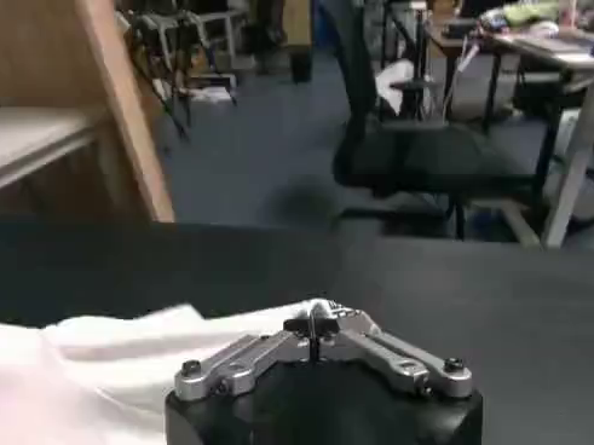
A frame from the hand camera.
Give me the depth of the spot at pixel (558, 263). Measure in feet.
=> 1.2
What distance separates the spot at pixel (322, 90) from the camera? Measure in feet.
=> 15.3
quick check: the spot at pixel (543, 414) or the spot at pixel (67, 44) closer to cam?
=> spot at pixel (543, 414)
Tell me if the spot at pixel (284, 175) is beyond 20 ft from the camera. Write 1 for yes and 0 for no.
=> 0
